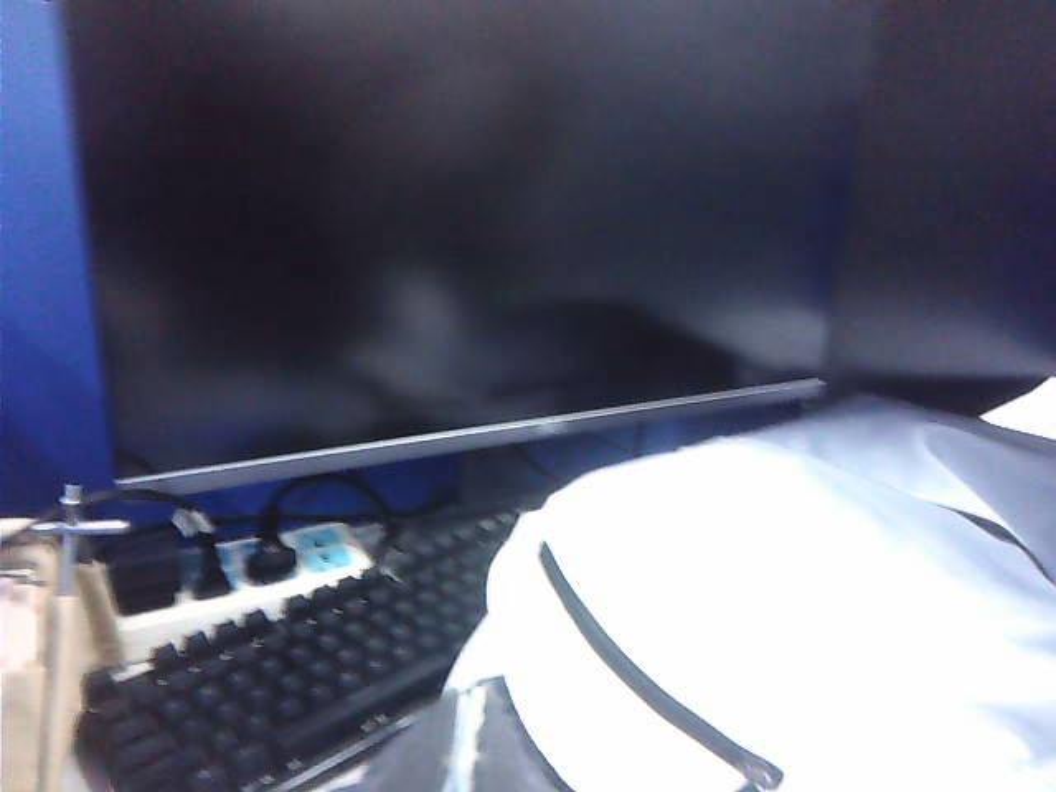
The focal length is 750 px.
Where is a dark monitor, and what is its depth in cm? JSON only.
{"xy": [398, 230], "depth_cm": 50.0}
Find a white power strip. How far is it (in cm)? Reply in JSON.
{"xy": [332, 553], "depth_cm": 60.9}
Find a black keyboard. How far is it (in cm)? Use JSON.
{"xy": [248, 708], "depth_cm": 43.9}
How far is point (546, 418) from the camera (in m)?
0.600
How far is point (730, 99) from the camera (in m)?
0.591
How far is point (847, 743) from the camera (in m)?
0.320
